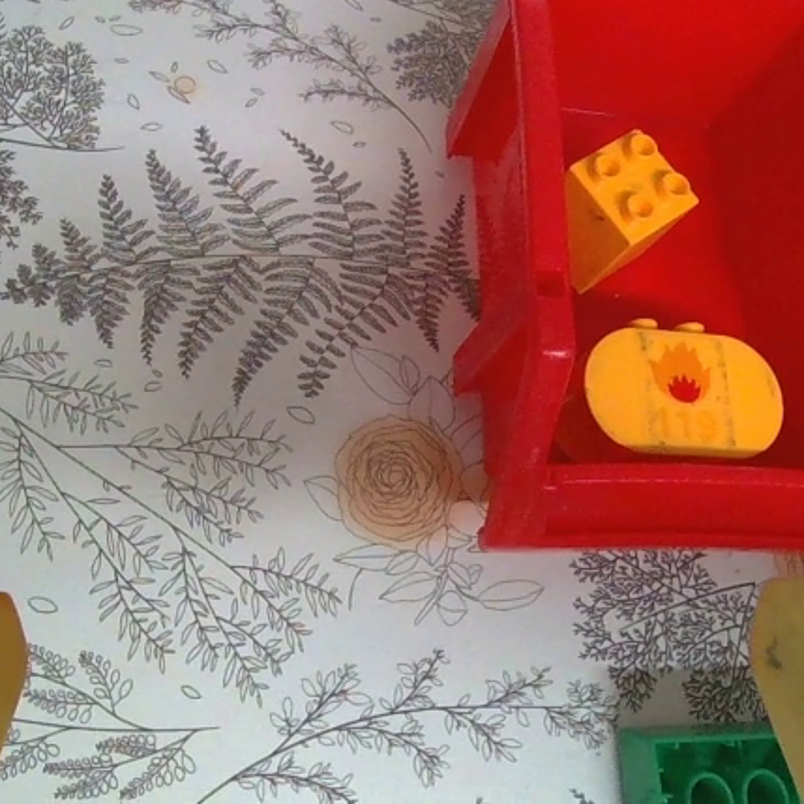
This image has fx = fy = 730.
1. in the cam frame, jaws up or down toward the red tray near (754, 53)
Up
2. What's the forward offset of the green lego near (684, 765) from the fingertips along the tool axis?
About 0.059 meters
3. How far across, left or right, is the red tray near (754, 53) from the jaws?
Right: 0.129 meters
4. Advance the TCP 0.1 meters along its approach direction: would it remain short of the red tray near (754, 53)? True or false?
True
5. The green lego near (684, 765) sideways from the fingers: how far?
Right: 0.083 meters
6. Up or down in the image to point at the green lego near (684, 765)?
Down
